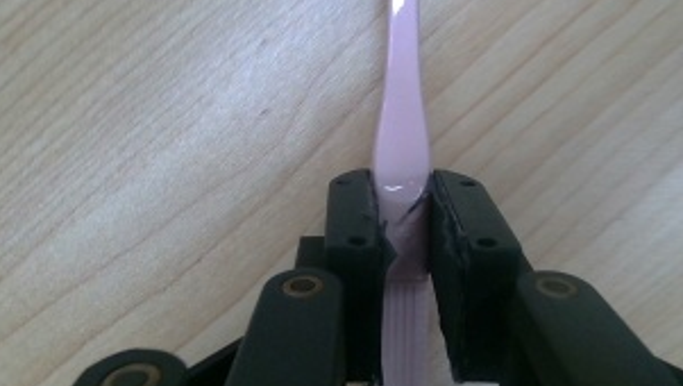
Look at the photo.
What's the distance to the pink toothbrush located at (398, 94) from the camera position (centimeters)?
10.3
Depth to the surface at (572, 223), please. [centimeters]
12.4
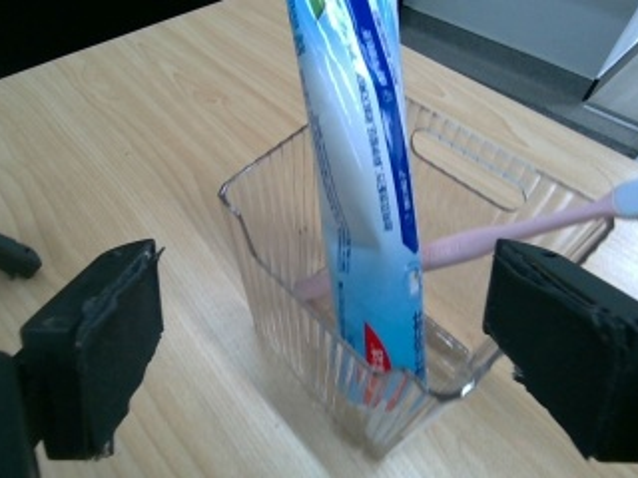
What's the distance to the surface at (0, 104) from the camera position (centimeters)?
37.0
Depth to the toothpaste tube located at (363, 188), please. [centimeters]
16.1
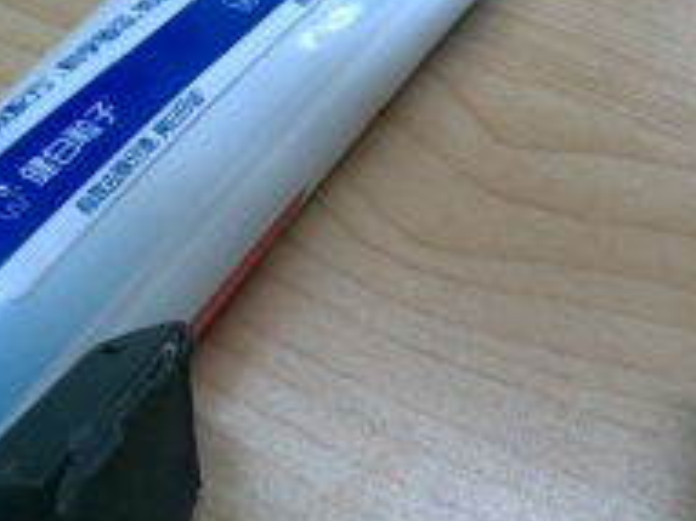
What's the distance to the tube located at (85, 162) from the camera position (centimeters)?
9.9
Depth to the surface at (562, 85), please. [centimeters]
14.1
